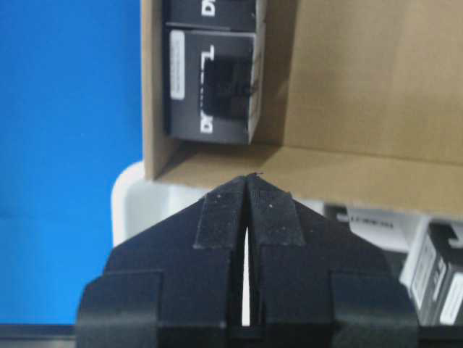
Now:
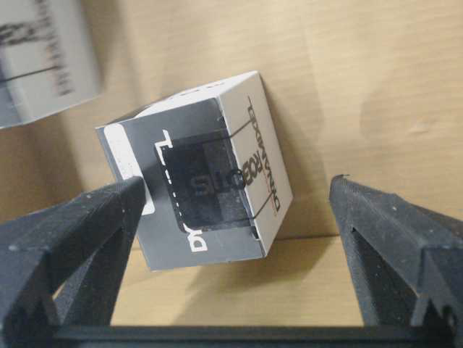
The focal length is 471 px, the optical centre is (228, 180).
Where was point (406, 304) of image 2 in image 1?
on the gripper
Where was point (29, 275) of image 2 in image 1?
on the gripper
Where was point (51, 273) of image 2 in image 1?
on the gripper
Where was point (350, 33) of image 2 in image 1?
out of view
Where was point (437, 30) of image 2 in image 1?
out of view
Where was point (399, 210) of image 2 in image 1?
on the gripper
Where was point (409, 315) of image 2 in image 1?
on the gripper
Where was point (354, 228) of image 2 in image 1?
on the gripper
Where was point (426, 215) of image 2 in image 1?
on the gripper
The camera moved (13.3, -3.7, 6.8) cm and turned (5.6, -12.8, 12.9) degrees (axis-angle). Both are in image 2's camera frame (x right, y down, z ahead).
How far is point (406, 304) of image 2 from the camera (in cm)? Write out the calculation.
Match in image 1: it moves with the camera, so can't triangulate
Estimated depth ~ 11.8 cm
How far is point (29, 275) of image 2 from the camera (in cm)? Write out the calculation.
Match in image 1: it moves with the camera, so can't triangulate
Estimated depth ~ 8.3 cm
